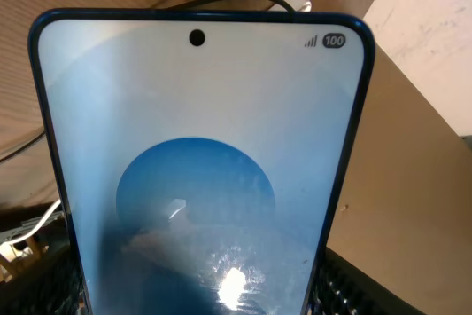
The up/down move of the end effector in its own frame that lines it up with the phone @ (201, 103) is 5.5 centimetres up.
